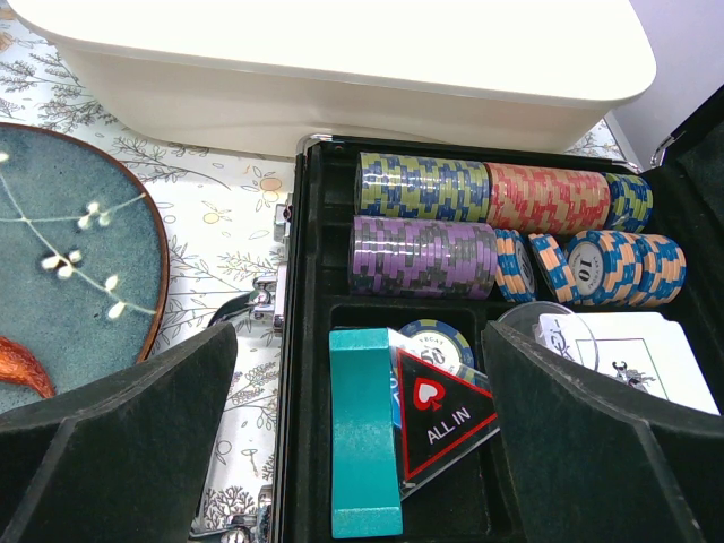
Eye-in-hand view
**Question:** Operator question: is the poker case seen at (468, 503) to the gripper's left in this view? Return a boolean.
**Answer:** False

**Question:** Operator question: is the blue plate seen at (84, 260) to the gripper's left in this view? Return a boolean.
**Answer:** True

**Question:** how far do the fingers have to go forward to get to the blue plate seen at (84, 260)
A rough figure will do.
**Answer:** The blue plate seen at (84, 260): 0.06 m.

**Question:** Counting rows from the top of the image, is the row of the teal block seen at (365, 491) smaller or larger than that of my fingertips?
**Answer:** The row number is larger for the teal block seen at (365, 491).

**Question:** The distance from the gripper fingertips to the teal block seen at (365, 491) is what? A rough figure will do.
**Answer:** 0.06 m away.

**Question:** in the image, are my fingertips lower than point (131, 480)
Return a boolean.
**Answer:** False.

